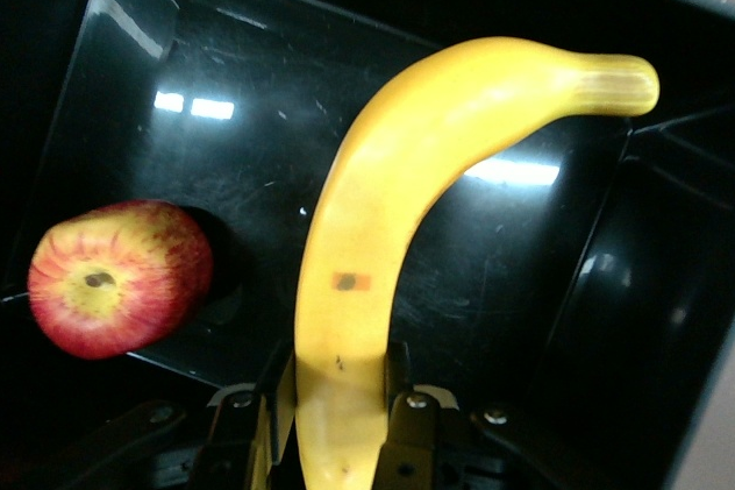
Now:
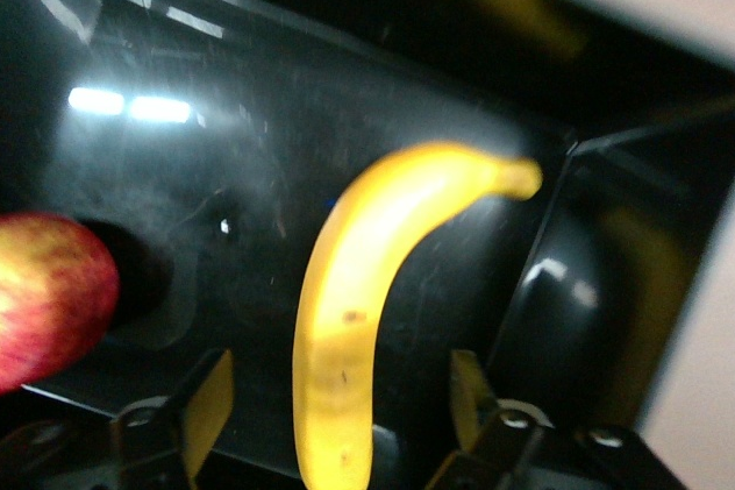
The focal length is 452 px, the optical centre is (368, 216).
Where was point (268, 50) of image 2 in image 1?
[341, 48]
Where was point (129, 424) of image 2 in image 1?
on the gripper
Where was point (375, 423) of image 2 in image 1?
hidden
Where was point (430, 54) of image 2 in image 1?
hidden
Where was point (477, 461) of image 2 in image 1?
on the gripper
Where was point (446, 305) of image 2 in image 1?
[508, 283]
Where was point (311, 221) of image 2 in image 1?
hidden
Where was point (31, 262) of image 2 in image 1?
[152, 239]
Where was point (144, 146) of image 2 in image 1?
[231, 138]
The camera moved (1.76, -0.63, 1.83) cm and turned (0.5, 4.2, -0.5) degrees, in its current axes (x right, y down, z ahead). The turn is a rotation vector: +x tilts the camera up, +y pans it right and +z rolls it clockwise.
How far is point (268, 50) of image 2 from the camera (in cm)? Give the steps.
In image 1: (341, 48)
Lens distortion: small
Without the rotation = (341, 48) rotated by (-0.5, -4.2, 0.5) degrees = (309, 51)
Shift in x = 309 - 268 = 41 px
Pixels from centre = 309 - 368 = -59 px
Depth = (focal length · move right - pixels from centre · move ahead) / shift = (452 · 1.76 - (-59) · 1.83) / 41 = (795.52 - (-107.97)) / 41 = 903.49 / 41 = 22.0 cm
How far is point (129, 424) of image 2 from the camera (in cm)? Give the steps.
In image 1: it moves with the camera, so can't triangulate
Depth ≈ 10.9 cm
